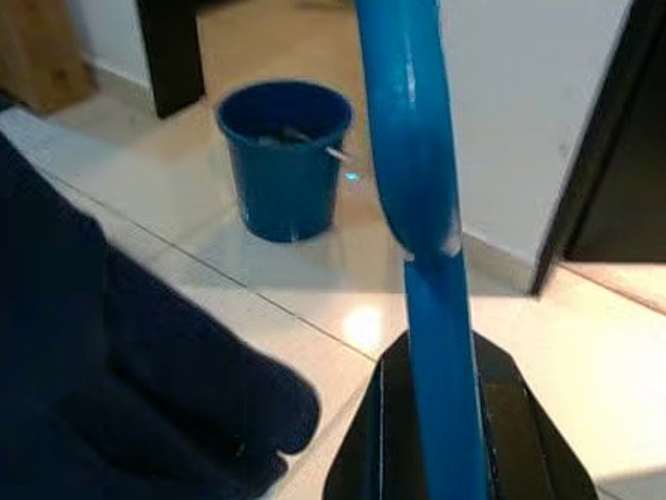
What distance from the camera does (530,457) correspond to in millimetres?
73

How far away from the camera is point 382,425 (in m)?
0.077

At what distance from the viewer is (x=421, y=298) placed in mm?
60

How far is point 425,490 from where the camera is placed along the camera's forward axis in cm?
6.7

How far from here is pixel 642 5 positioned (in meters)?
0.873

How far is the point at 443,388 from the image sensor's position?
0.198 feet

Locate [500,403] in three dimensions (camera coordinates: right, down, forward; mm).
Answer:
(22, 20, 79)

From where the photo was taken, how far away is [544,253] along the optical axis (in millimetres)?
1155

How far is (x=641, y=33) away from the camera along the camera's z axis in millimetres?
904

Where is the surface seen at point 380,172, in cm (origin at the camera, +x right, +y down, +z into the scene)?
(0.5, -0.8, 6.0)

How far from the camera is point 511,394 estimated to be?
3.18 inches

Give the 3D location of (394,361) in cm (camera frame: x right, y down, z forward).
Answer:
(0.9, 1.6, 8.5)
